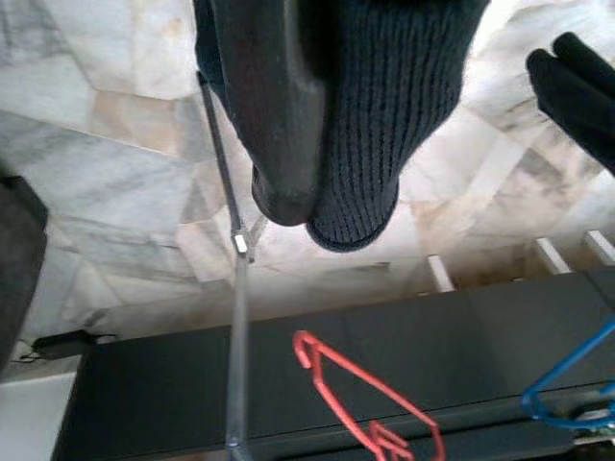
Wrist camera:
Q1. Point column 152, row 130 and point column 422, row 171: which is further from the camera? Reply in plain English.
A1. Comparing point column 152, row 130 with point column 422, row 171, the object at greater depth is point column 422, row 171.

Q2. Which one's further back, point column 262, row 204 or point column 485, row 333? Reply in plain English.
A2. Between point column 485, row 333 and point column 262, row 204, the one that lies farther from the camera is point column 485, row 333.

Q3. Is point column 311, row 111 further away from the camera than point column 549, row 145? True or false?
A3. False

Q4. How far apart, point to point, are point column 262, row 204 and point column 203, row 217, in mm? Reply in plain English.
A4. The real-world distance between point column 262, row 204 and point column 203, row 217 is approximately 878 mm.

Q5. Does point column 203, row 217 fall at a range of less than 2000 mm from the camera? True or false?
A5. True

